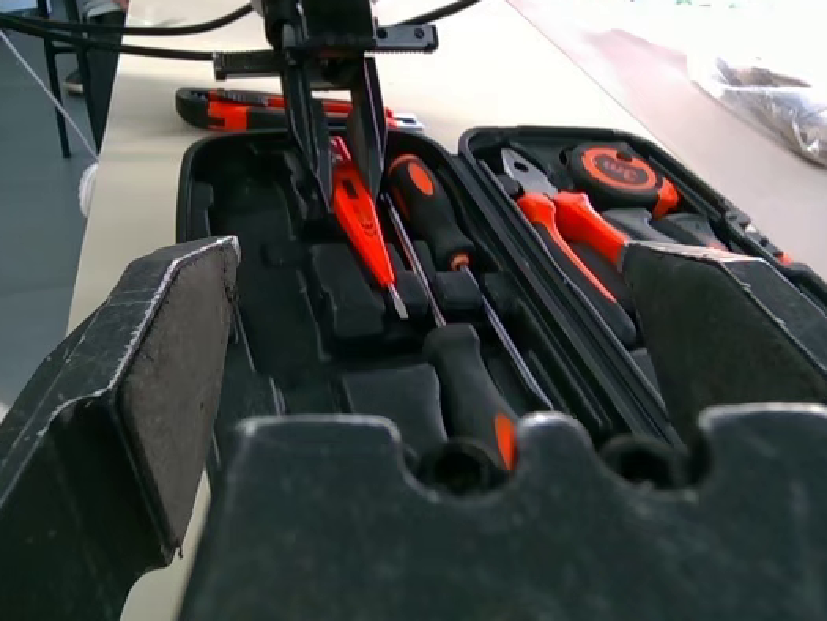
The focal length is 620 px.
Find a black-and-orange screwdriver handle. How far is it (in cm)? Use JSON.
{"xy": [419, 196], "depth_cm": 30.6}
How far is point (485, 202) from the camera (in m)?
0.312
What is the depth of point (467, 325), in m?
0.238
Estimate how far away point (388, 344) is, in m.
0.245
